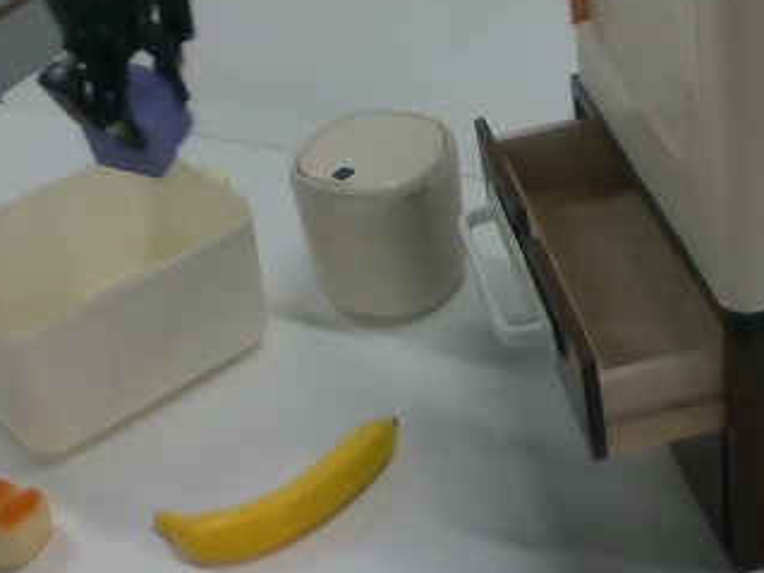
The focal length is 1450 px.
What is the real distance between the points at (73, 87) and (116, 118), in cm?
6.2
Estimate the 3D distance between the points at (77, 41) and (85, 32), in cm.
0.8
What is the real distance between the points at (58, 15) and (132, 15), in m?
0.059
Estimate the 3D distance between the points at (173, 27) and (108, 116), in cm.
9.3
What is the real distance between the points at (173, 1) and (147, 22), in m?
0.041
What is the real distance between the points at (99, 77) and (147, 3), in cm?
6.4
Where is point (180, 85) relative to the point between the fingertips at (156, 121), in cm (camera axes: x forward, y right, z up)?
-0.5, 1.9, 2.7
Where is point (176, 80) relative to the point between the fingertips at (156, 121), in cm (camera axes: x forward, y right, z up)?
-0.9, 1.6, 3.0
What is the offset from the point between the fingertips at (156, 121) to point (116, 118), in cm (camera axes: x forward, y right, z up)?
-5.0, -2.0, -0.3
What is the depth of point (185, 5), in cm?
108.5
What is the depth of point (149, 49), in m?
1.095
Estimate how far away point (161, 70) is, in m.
1.107
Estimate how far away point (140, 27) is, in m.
1.045
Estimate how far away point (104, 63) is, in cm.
103.2
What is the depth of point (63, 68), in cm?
101.2
